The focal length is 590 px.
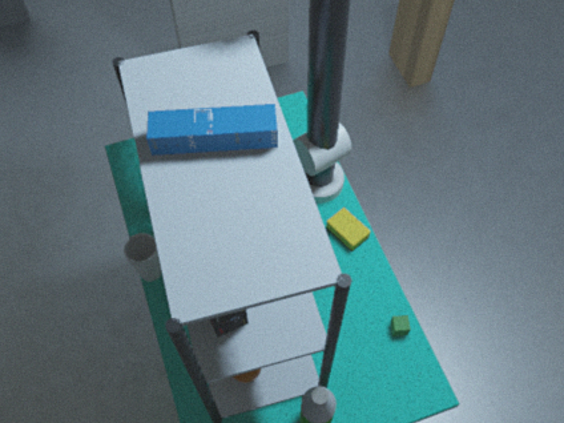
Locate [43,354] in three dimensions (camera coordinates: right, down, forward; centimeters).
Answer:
(-89.0, 53.3, 216.5)

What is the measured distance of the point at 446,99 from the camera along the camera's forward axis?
2.824 metres

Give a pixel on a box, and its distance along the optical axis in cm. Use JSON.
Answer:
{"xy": [212, 129], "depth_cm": 83.3}

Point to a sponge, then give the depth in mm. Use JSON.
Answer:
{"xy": [347, 229], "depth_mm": 1366}

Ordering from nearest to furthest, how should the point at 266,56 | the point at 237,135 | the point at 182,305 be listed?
the point at 182,305 → the point at 237,135 → the point at 266,56

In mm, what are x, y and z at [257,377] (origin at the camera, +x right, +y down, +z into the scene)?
(-50, 336, 1173)

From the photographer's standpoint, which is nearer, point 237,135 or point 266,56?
point 237,135

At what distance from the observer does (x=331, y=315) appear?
0.837 m

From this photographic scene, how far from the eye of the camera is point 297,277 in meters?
0.752

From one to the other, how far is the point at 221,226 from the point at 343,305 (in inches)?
7.78

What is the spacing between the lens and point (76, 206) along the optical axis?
251.3 centimetres

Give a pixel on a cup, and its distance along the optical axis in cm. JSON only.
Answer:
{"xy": [141, 252], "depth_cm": 131.5}

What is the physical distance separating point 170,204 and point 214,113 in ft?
0.475

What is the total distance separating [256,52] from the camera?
967mm

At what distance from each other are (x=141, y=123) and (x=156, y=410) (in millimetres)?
1453

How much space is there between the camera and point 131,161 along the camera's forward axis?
1.514 m

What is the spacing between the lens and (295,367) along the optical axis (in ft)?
3.977

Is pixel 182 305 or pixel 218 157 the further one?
pixel 218 157

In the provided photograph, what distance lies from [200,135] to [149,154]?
0.087 metres

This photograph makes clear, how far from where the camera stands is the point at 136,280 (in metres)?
2.327

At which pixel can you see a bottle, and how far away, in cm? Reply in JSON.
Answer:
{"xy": [317, 410], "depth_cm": 102.3}
